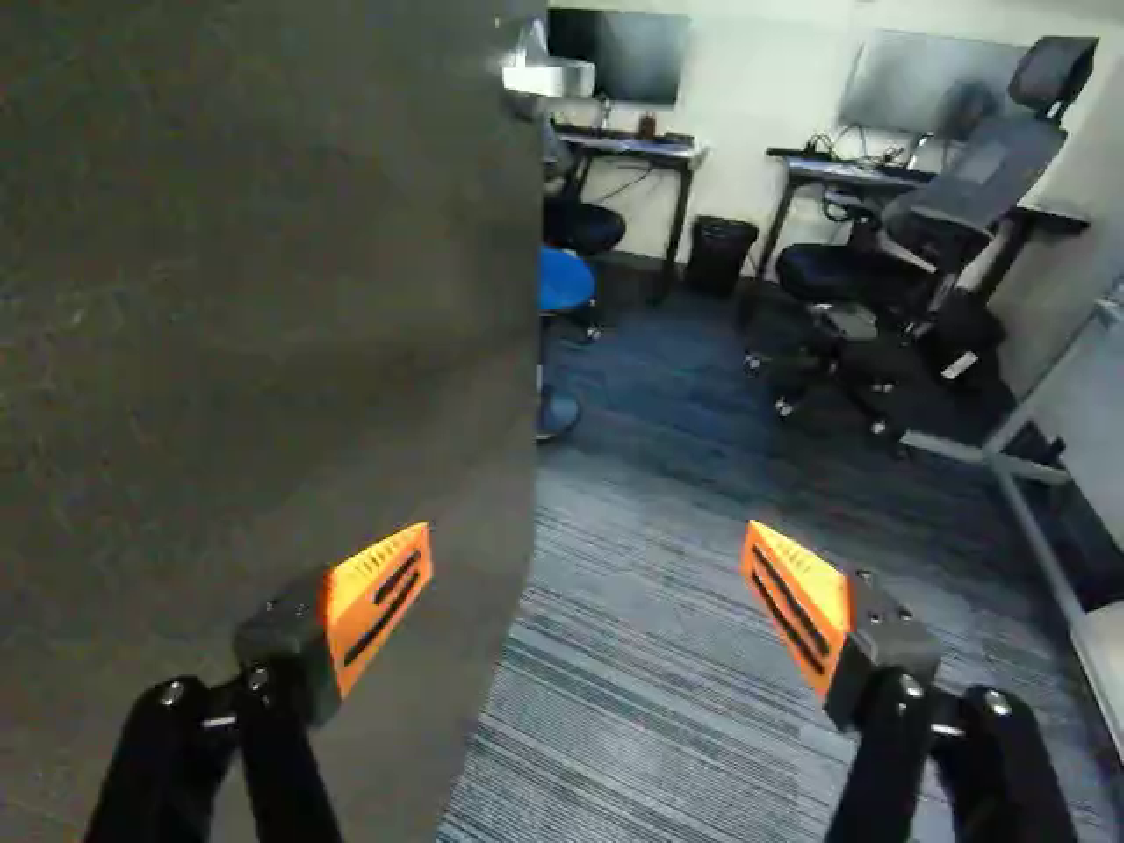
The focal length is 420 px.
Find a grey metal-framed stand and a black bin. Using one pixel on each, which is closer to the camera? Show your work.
Grey metal-framed stand: at (1026, 517), depth: about 124.1 cm
Black bin: at (719, 255), depth: about 248.3 cm
Comparison: 124.1 < 248.3
Closer: grey metal-framed stand
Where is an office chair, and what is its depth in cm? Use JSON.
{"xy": [914, 244], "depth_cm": 144.7}
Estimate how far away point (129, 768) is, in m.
0.081
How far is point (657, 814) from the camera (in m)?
0.753
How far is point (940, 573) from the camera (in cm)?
118.8
